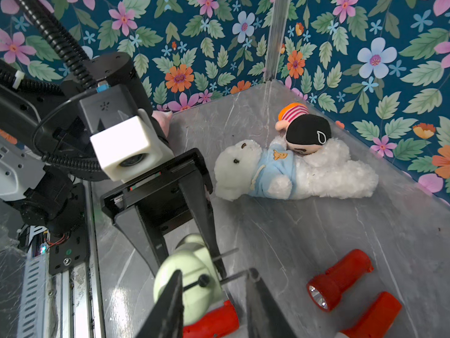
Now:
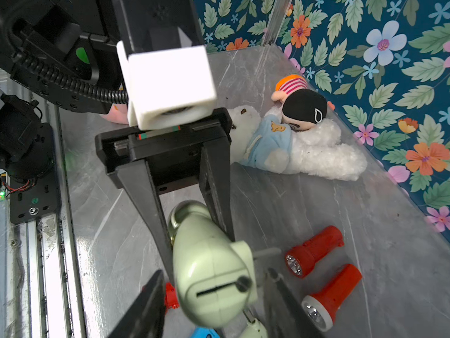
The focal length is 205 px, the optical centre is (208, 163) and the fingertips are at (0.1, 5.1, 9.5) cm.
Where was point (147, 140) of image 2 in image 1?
[136, 189]
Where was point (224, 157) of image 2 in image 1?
[199, 186]
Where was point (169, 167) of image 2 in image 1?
[163, 208]
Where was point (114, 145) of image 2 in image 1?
[114, 200]
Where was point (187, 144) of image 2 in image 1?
[165, 184]
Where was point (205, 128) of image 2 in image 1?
[181, 168]
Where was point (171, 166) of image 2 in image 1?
[164, 206]
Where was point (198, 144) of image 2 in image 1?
[175, 182]
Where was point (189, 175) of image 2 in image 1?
[182, 211]
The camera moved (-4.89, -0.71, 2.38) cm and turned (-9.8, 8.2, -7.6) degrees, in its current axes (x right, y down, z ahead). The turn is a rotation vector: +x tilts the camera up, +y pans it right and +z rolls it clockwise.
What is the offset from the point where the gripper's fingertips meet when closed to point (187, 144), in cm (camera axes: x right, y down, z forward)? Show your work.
Match in image 1: (165, 184)
Lens distortion: small
Corrected for the turn = (165, 184) rotated by (9.8, -8.2, 7.6) degrees = (133, 141)
Disparity in x = 133 − 187 = -54 px
Pixels from centre = 133 − 208 = -75 px
Depth = (focal length × move right − pixels from centre × move ahead) ÷ disparity = (205 × (-4.89) − (-75) × 2.38) ÷ (-54) = (-1002.45 − (-178.5)) ÷ (-54) = -823.95 ÷ (-54) = 15.3 cm
Right of the camera = (x − centre x) × depth ÷ focal length = (187 − 208) × 15.3 ÷ 205 = -1.6 cm
Down from the camera = (y − centre y) × depth ÷ focal length = (144 − 163) × 15.3 ÷ 205 = -1.4 cm
Offset = (right, down, depth) − fingertips = (-1.6, -1.4, 15.3) − (0.1, 5.1, 9.5) = (-1.7, -6.5, 5.8) cm
Between the fingers? no
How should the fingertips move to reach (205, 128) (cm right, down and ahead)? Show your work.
Match in image 1: (181, 168)
Lens distortion: small
Corrected for the turn = (181, 168) rotated by (9.8, -8.2, 7.6) degrees = (152, 127)
Disparity in x = 152 − 205 = -53 px
Pixels from centre = 152 − 208 = -56 px
Depth = (focal length × move right − pixels from centre × move ahead) ÷ disparity = (205 × (-4.89) − (-56) × 2.38) ÷ (-53) = (-1002.45 − (-133.28)) ÷ (-53) = -869.17 ÷ (-53) = 16.4 cm
Right of the camera = (x − centre x) × depth ÷ focal length = (205 − 208) × 16.4 ÷ 205 = -0.2 cm
Down from the camera = (y − centre y) × depth ÷ focal length = (128 − 163) × 16.4 ÷ 205 = -2.8 cm
Offset = (right, down, depth) − fingertips = (-0.2, -2.8, 16.4) − (0.1, 5.1, 9.5) = (-0.3, -7.9, 6.9) cm
Between the fingers? no
